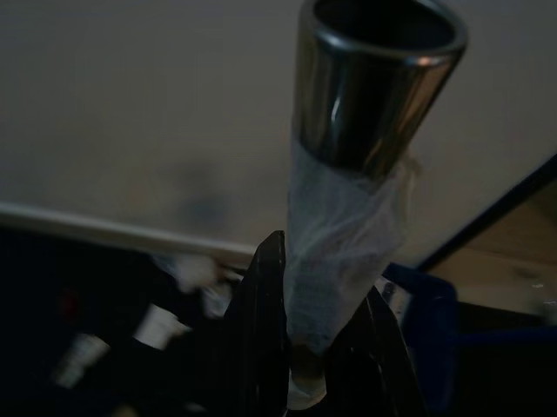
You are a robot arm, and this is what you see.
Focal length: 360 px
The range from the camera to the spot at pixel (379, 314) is 0.068 m.
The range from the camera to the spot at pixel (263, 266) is 0.075 m.
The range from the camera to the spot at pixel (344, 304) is 0.061 m.
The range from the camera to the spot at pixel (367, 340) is 0.064 m.
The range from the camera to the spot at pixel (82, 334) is 0.594 m.
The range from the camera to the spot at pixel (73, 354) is 0.572 m.
